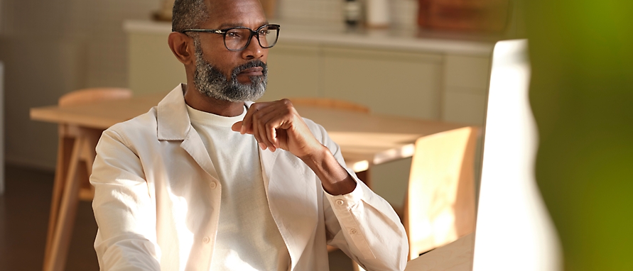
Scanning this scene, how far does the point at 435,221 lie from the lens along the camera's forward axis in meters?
2.26

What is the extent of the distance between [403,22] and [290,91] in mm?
820

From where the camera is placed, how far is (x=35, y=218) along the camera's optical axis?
410 centimetres

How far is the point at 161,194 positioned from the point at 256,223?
0.19 m

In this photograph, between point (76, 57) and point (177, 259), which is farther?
point (76, 57)

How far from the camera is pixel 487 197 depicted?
397 millimetres

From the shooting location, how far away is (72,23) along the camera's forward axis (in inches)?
217

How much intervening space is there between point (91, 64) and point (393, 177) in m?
2.73

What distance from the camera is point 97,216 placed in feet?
4.14

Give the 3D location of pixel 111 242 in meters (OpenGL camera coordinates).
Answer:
(-0.34, -0.18, -1.21)

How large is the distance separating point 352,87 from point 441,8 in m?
0.65

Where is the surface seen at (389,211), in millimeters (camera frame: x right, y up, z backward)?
(135, -140, -1375)

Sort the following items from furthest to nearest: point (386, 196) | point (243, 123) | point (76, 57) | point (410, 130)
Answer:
point (76, 57) → point (386, 196) → point (410, 130) → point (243, 123)

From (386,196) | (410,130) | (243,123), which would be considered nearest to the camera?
(243,123)

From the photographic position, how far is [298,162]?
4.72 ft

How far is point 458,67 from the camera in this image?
3.63 metres

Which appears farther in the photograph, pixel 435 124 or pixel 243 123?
pixel 435 124

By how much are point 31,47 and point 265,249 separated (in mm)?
4260

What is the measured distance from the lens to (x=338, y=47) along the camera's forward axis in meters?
4.02

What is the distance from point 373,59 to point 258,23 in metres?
2.54

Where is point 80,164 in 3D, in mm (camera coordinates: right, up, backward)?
(-908, -111, -2844)

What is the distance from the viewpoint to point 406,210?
2.20 metres

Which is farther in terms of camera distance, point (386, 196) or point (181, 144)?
point (386, 196)
